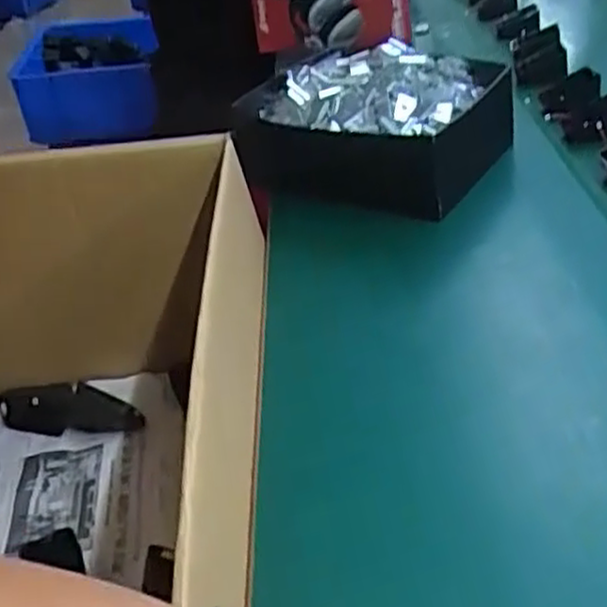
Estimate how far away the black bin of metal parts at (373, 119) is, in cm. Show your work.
Opposite edges: (239, 99), (510, 147)
True size ≈ 27.6 cm
Size in the image = √((510 − 239)² + (147 − 99)²) = 275 px
Focal length ≈ 750 px
Depth = focal length × true size / size in the image = 750 × 27.6 / 275 = 75.3 cm
